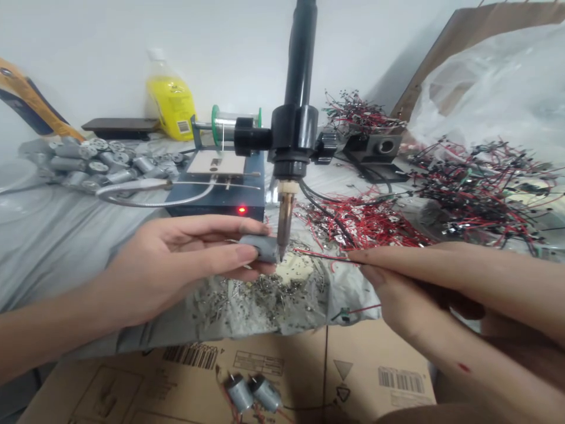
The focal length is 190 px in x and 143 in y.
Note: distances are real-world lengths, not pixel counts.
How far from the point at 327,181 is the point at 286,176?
10.66 inches

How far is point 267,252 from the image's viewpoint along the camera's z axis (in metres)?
0.124

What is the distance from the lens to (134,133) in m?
0.409

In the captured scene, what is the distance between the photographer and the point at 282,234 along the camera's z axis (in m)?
0.118

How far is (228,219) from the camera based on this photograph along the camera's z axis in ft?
0.443

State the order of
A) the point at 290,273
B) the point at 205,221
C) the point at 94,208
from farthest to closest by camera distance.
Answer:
1. the point at 94,208
2. the point at 290,273
3. the point at 205,221

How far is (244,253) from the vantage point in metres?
0.119

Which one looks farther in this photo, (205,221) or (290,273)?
(290,273)

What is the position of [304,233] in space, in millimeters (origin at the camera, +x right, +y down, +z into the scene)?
(29, 39, 261)

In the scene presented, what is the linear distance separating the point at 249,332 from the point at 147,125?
56.5cm

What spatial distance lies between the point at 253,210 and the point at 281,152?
112 millimetres

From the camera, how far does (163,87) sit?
33.3 cm

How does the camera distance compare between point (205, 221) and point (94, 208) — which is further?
point (94, 208)

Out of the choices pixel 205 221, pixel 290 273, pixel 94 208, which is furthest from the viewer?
pixel 94 208

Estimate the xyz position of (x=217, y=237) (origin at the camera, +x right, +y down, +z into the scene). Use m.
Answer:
(-0.056, 0.029, 0.155)

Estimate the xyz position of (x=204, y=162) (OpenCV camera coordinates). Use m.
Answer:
(-0.095, -0.079, 0.215)

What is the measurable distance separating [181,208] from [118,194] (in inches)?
6.27

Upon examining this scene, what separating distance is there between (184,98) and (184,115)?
38mm

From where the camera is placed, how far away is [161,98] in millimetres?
340

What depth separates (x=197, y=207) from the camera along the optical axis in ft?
0.656

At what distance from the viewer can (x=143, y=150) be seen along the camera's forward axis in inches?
14.27

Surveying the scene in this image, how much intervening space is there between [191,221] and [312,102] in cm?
53.3
